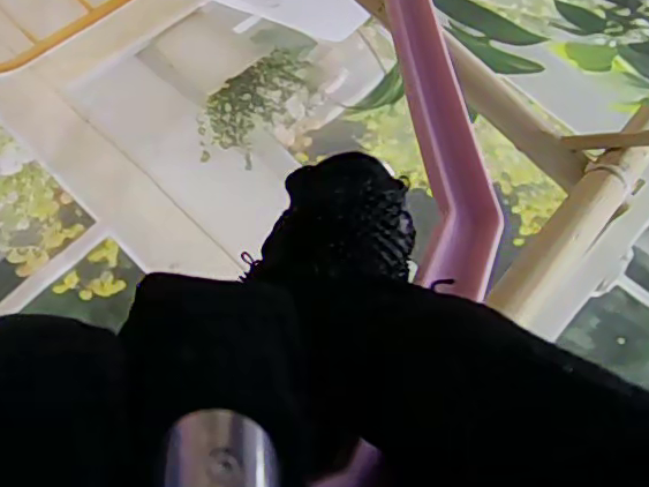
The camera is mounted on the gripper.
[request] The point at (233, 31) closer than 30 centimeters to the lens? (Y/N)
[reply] N.
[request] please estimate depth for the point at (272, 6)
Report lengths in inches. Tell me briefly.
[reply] The point at (272, 6) sits 19.9 inches from the camera.
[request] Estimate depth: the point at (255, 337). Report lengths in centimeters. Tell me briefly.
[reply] The depth of the point at (255, 337) is 6.8 centimeters.
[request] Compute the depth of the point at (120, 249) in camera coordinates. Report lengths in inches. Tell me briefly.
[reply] In camera coordinates, the point at (120, 249) has a depth of 15.5 inches.
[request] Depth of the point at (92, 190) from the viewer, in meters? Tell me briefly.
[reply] The point at (92, 190) lies at roughly 0.404 meters from the camera.
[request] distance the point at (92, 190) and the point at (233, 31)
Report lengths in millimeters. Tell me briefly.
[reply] The real-world distance between the point at (92, 190) and the point at (233, 31) is approximately 175 millimeters.
